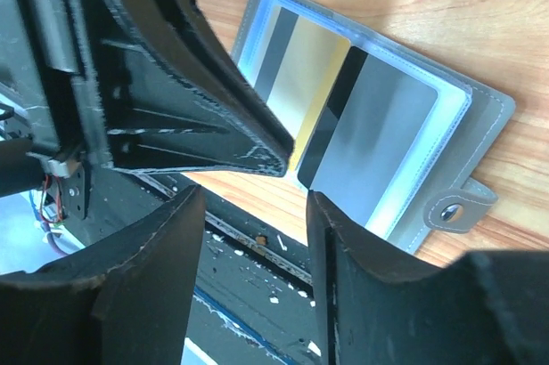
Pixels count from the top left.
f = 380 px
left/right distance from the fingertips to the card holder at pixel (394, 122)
Just about 66 millimetres right.

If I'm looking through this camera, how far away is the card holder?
The camera is 185 millimetres from the card holder.

